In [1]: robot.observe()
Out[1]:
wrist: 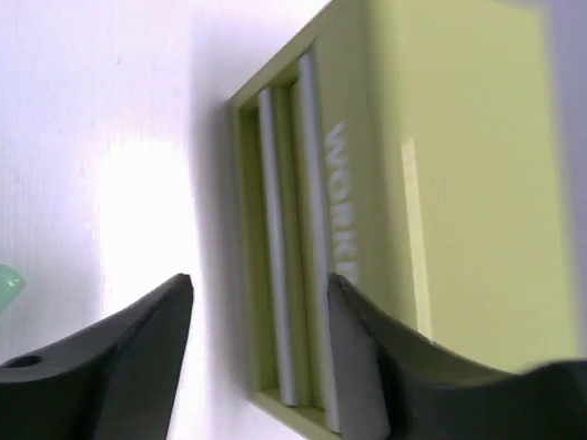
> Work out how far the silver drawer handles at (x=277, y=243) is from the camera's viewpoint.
12.9 inches
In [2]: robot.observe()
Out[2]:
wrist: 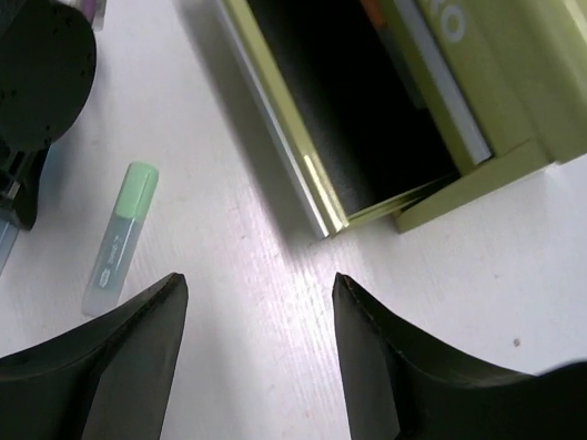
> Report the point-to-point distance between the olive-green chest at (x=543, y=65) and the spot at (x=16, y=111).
7.8 inches
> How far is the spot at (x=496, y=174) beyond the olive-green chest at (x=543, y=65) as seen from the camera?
1.9 inches
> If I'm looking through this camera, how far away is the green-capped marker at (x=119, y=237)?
12.6 inches
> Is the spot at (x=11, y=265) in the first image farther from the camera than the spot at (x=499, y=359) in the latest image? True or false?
false
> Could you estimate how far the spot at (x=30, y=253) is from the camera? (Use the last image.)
12.4 inches
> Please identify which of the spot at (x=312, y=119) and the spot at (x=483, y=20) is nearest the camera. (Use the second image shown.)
the spot at (x=483, y=20)
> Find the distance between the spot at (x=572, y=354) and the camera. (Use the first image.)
10.5 inches
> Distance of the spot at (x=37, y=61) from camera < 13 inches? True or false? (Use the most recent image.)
true
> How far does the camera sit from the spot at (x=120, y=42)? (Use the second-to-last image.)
14.2 inches
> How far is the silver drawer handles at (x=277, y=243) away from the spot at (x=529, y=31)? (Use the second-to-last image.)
8.4 inches
